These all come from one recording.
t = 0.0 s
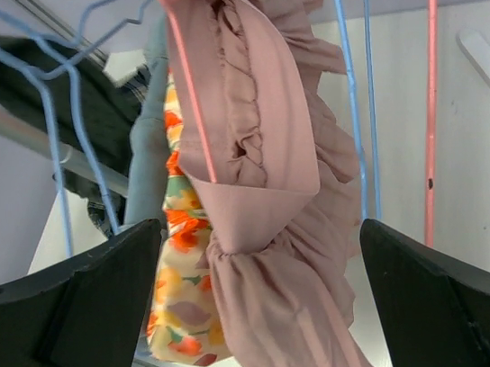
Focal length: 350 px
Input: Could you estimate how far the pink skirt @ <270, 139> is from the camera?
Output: ~26.7 cm.
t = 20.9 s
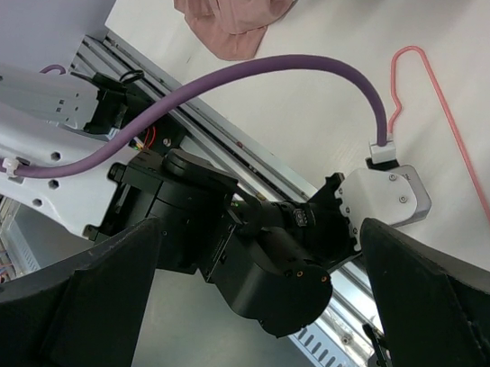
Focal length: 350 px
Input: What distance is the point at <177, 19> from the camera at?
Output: ~63.0 cm.
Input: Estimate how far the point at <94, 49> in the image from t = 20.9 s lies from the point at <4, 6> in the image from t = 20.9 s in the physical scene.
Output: ~16.2 cm.
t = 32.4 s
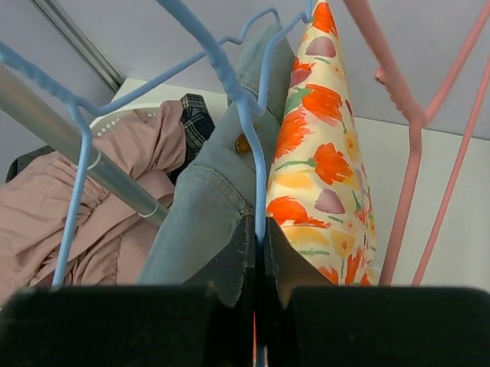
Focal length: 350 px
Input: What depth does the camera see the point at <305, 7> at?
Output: ~46.8 cm.
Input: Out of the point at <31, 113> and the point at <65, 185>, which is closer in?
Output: The point at <31, 113>.
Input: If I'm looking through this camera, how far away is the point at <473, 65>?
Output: ~44.1 cm.
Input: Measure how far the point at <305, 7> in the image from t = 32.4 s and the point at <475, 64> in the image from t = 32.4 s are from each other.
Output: ~23.5 cm.
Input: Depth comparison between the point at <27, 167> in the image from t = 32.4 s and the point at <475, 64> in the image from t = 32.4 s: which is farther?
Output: The point at <27, 167> in the image from t = 32.4 s.
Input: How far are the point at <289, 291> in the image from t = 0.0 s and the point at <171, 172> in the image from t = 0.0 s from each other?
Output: ~15.2 cm.
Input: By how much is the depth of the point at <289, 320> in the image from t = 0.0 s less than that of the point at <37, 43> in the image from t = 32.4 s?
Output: 48.1 cm.
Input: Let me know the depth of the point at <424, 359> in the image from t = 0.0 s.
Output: ~8.9 cm.
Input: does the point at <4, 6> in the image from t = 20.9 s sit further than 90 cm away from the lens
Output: Nope.
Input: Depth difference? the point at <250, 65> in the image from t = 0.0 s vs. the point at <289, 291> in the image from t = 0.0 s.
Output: ~4.0 cm.
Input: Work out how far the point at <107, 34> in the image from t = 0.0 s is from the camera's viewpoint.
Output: ~90.3 cm.
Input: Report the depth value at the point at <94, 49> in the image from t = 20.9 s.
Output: ~75.8 cm.
